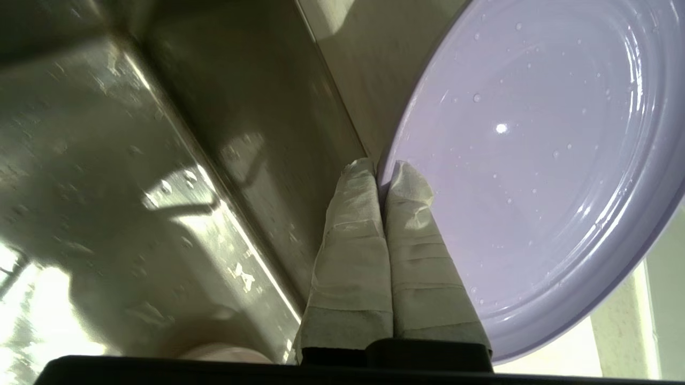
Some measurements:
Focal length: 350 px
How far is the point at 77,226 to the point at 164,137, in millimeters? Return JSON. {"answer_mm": 97}
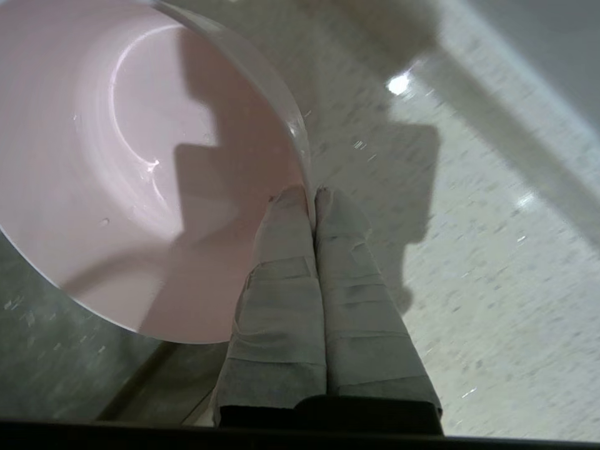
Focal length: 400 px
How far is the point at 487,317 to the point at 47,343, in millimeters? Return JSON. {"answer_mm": 459}
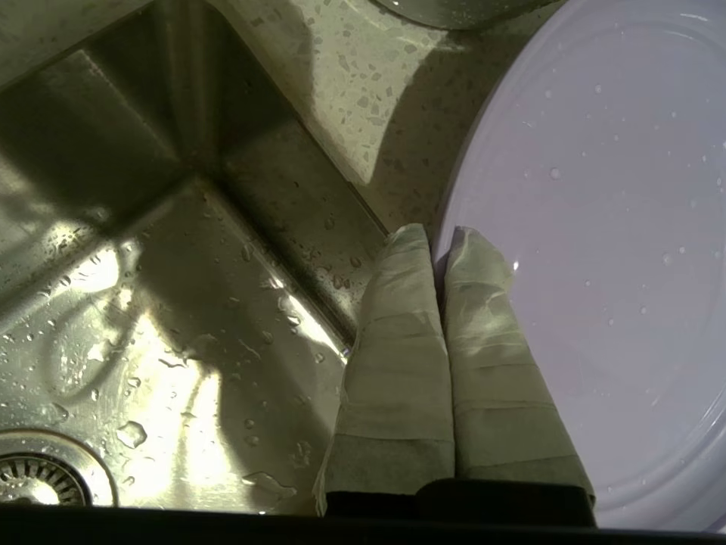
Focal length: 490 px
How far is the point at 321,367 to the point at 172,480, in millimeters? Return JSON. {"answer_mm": 132}
